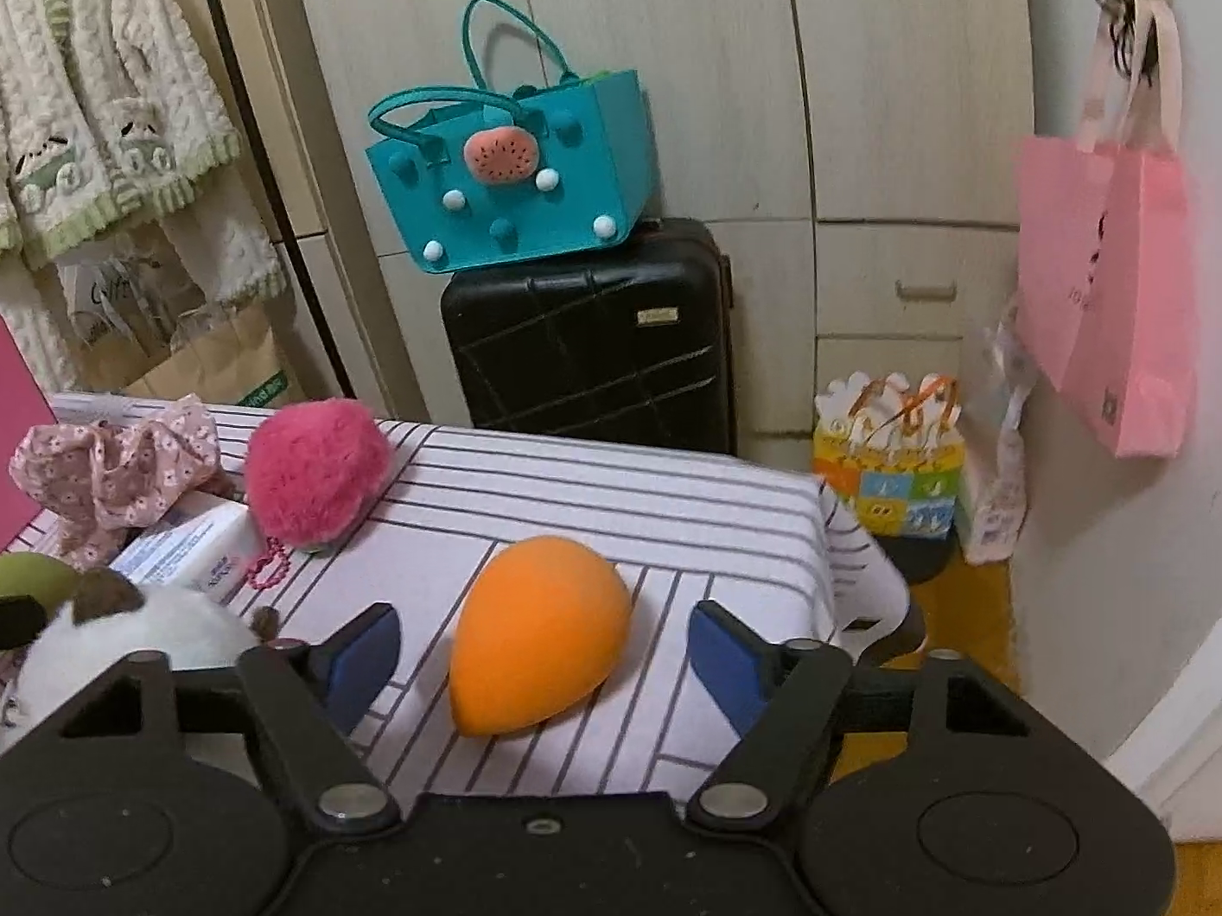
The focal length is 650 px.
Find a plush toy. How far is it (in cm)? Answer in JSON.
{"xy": [544, 618], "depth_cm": 13.6}
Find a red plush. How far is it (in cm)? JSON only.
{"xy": [318, 461], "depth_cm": 20.6}
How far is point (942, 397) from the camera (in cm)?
82.1
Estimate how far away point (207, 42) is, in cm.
87.9
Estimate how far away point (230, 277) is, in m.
1.14
